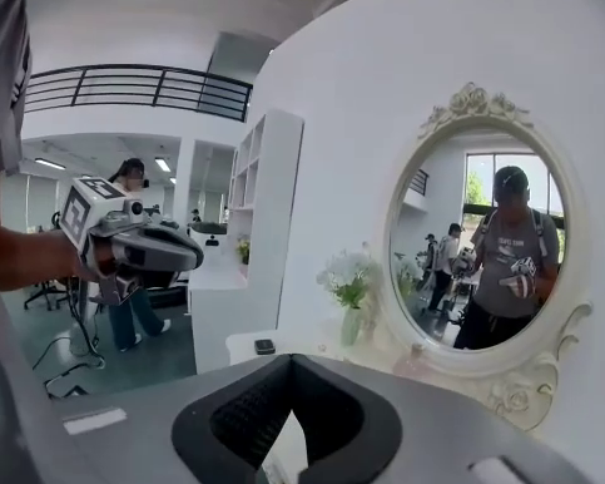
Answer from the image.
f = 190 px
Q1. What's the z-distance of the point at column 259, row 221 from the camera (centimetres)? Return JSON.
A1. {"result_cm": 110.8}

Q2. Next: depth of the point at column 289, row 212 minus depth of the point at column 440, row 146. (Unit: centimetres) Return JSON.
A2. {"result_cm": 75.2}

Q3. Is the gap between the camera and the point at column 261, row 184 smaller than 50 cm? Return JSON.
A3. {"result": false}

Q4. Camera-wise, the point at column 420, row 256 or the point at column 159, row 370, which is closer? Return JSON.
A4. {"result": "point at column 420, row 256"}

